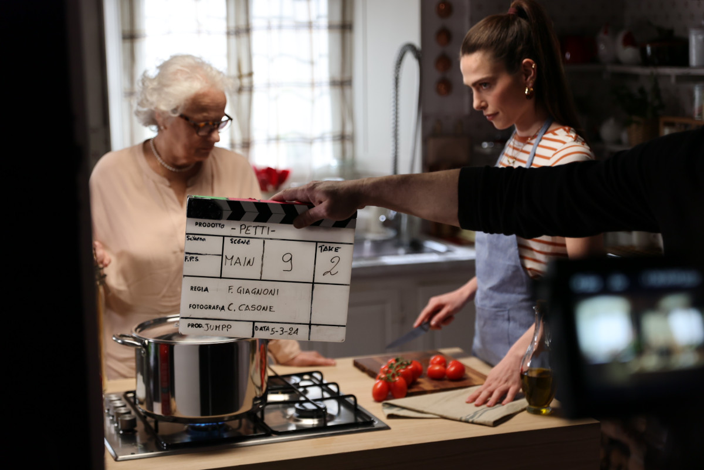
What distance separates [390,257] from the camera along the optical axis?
10.4 ft

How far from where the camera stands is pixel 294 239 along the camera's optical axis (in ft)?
3.98

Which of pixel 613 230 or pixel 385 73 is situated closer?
pixel 613 230

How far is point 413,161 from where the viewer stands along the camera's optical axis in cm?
372

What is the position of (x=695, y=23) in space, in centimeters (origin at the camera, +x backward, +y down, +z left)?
(-304, -90, -147)

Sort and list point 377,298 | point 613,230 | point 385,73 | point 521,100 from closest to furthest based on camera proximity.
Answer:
point 613,230, point 521,100, point 377,298, point 385,73

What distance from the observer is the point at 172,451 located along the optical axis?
4.15ft

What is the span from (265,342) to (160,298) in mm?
757

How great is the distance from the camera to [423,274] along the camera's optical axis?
3139 millimetres

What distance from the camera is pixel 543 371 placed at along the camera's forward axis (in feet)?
4.65

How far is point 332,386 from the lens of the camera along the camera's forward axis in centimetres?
163

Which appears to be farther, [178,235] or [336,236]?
[178,235]

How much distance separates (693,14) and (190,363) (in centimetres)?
278

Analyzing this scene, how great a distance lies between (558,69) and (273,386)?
3.22ft

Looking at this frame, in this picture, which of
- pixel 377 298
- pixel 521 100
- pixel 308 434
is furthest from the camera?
pixel 377 298

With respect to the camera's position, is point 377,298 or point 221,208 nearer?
point 221,208

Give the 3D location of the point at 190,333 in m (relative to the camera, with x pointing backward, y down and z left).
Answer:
(-1.21, 0.17, 0.28)

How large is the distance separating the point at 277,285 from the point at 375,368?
0.59 metres

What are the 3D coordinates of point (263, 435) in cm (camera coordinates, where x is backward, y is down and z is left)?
(-131, 37, 16)

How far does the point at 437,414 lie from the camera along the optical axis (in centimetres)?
142

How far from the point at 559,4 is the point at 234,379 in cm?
310

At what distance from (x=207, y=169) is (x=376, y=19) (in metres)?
1.87

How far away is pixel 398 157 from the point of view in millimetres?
3807
